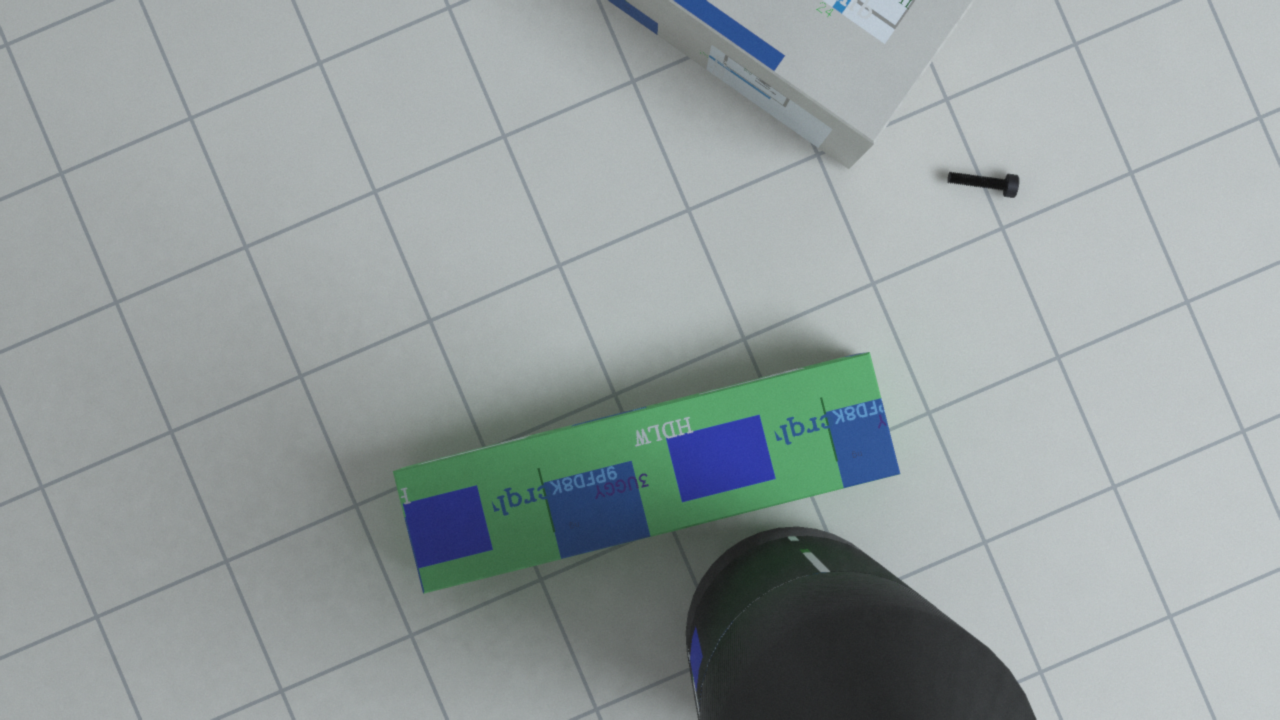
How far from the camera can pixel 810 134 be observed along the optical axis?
64.9 centimetres

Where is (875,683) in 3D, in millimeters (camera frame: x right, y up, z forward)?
(58, -79, 402)

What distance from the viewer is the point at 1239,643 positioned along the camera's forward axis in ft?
2.171

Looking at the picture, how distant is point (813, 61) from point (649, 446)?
6.16 inches

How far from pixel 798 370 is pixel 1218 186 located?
0.193 metres

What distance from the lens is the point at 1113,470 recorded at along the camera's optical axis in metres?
0.663

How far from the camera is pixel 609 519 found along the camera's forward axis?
0.625m

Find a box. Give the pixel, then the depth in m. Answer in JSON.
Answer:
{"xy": [646, 472], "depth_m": 0.625}

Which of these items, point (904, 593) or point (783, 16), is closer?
point (904, 593)

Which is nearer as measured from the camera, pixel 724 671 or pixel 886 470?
pixel 724 671

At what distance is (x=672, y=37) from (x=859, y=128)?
98 millimetres

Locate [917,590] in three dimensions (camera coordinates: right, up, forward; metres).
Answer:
(0.112, -0.093, 0.662)

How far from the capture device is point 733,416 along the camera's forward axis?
625 mm

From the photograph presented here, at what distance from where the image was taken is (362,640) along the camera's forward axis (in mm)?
662

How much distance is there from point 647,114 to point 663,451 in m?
0.140

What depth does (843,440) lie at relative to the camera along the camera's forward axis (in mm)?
625

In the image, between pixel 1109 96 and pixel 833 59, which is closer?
pixel 833 59

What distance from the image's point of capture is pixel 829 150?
65.3 centimetres
